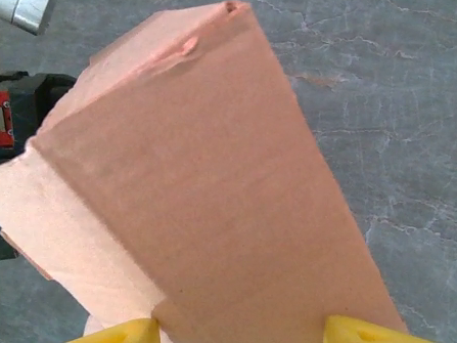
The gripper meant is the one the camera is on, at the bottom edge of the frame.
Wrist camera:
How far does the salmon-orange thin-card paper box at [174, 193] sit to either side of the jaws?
12 millimetres left
